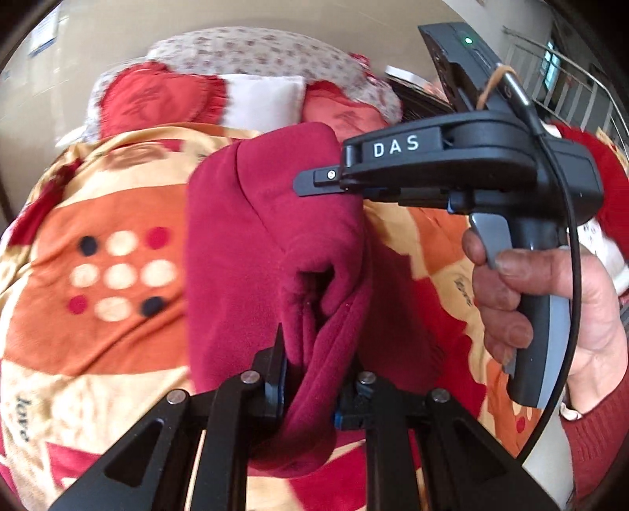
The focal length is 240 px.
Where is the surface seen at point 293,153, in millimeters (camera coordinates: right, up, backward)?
(-8, 87, -168)

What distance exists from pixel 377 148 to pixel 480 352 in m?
0.338

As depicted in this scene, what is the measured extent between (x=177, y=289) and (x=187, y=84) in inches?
25.79

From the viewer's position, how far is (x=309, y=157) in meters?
0.166

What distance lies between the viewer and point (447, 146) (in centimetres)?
6.2

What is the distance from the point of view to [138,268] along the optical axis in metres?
0.223

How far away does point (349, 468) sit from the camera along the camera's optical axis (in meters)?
0.153

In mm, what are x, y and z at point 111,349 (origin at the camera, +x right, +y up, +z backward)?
(-189, -79, -170)

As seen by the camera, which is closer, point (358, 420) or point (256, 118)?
point (358, 420)

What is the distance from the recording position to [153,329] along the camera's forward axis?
0.649 feet

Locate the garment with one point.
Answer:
[270,243]

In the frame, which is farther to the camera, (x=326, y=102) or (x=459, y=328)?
(x=326, y=102)

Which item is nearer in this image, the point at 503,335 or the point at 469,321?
the point at 503,335

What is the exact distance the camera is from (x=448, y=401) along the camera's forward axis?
0.061 m

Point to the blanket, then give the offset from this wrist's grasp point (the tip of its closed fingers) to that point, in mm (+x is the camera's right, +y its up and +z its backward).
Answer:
[118, 314], offset (-195, -13, -64)

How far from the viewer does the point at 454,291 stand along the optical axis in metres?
0.330

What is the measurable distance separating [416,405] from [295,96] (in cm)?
89.7

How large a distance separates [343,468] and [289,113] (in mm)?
875

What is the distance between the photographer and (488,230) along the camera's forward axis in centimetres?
8.0
